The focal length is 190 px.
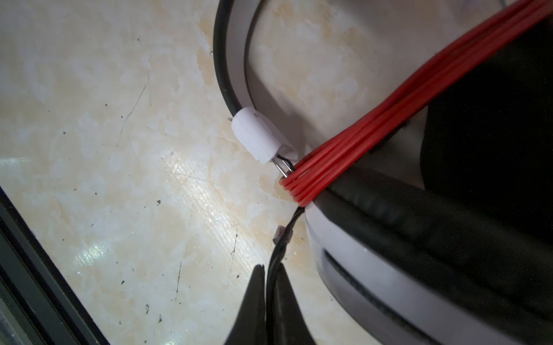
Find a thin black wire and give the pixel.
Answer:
(279, 252)

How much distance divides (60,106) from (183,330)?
21.6cm

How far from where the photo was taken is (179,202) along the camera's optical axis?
0.541 ft

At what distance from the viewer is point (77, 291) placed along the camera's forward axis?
179 mm

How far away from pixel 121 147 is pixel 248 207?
0.401ft

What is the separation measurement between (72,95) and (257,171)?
178mm

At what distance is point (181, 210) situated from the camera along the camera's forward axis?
16.5cm

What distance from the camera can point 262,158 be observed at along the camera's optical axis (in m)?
0.115

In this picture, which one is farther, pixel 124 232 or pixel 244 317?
pixel 124 232

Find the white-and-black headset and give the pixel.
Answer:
[373, 269]

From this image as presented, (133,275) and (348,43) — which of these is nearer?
(348,43)

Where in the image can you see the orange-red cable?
(389,119)

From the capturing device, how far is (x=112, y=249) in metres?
0.173

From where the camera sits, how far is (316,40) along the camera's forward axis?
0.148 metres

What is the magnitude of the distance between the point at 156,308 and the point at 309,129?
19.6 centimetres

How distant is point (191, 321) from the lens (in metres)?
0.167

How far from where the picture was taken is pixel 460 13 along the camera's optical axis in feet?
0.450

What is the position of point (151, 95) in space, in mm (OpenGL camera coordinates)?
(-99, 54, -164)

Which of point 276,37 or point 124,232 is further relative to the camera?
point 124,232

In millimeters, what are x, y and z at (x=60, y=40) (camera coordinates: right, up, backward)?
(-185, 103, -172)
